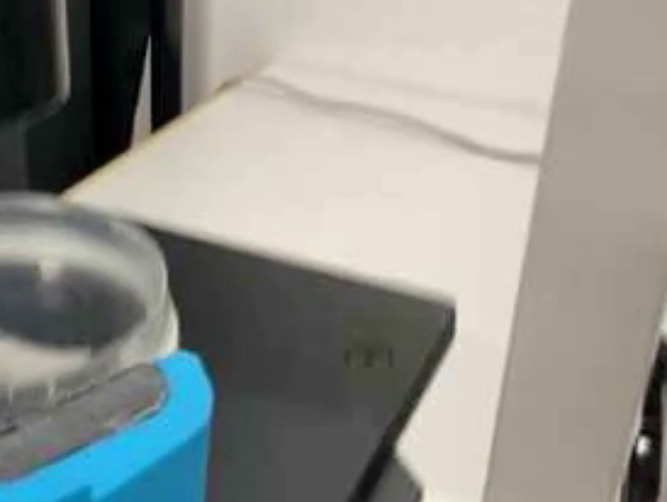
> Is pixel (512, 483) more in the foreground than pixel (604, 154)? (Y/N)
N
> Using depth, how far is pixel (580, 123) from pixel (546, 188)? Tell me briefly.
My estimate is 1.4 cm.
> How far is pixel (565, 303) from me, looking through this camera? Tell me briefly.
20.7 cm.
> Checking: how far is pixel (568, 166) from pixel (512, 483)? Tell me briefly.
Just about 7.0 cm.
> How far away from the viewer does pixel (580, 123) sit? Tell me briefly.
The camera is 19.1 cm from pixel (580, 123).
> How far does pixel (568, 166) lie from the point of view of this shot? Tell me briefly.
About 19.5 cm.
